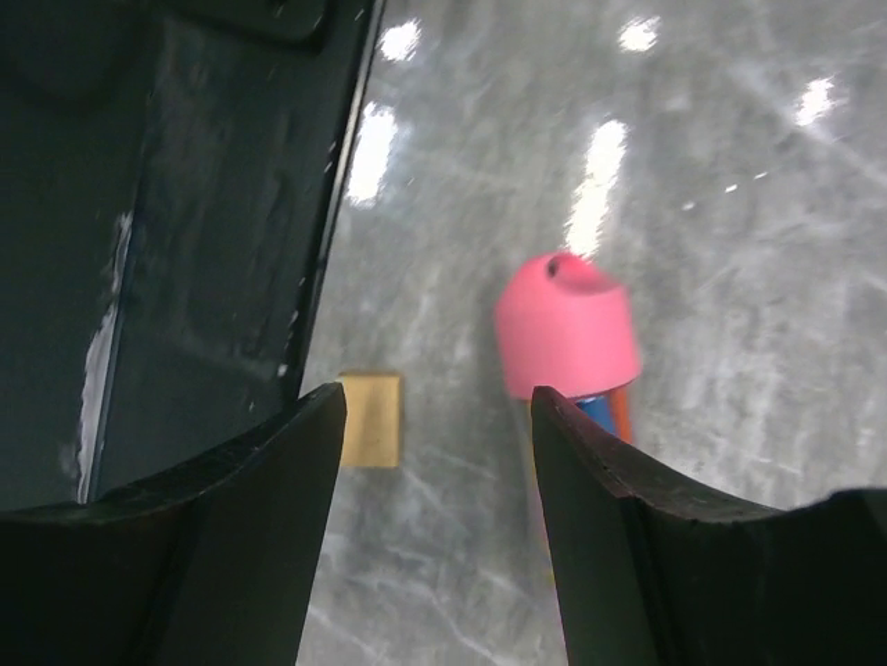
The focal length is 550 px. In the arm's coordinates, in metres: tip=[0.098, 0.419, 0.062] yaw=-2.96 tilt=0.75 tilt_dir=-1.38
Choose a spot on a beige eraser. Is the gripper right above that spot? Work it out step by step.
Beige eraser: pixel (370, 415)
Where the gripper would land: (441, 364)
Gap right in the image ≈ -0.024 m
Gap up in the image ≈ -0.015 m
Image right, in the arm's axes = (cos(yaw), sin(yaw)) = (cos(-2.96), sin(-2.96)) = (-0.984, -0.181)
Image up, in the arm's axes = (-sin(yaw), cos(yaw)) = (0.181, -0.984)
Move = gap right · image right + gap up · image up = -0.024 · (-0.984, -0.181) + (-0.015) · (0.181, -0.984) = (0.021, 0.019) m
New position = tip + move = (0.098, 0.419) + (0.021, 0.019) = (0.119, 0.438) m
Length of the move = √(0.021² + 0.019²) = 0.028 m
Lined up (within 0.02 m)? 0.028 ≥ 0.02, so no
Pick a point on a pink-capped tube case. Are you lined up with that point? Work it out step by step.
Pink-capped tube case: pixel (567, 325)
Where the gripper would land: (441, 364)
Gap right in the image ≈ 0.037 m
Gap up in the image ≈ 0.020 m
Image right, in the arm's axes = (cos(yaw), sin(yaw)) = (cos(-2.96), sin(-2.96)) = (-0.984, -0.181)
Image up, in the arm's axes = (-sin(yaw), cos(yaw)) = (0.181, -0.984)
Move = gap right · image right + gap up · image up = 0.037 · (-0.984, -0.181) + 0.020 · (0.181, -0.984) = (-0.033, -0.026) m
New position = tip + move = (0.098, 0.419) + (-0.033, -0.026) = (0.065, 0.393) m
Length of the move = √((-0.033)² + (-0.026)²) = 0.042 m
Lined up (within 0.02 m)? 0.042 ≥ 0.02, so no
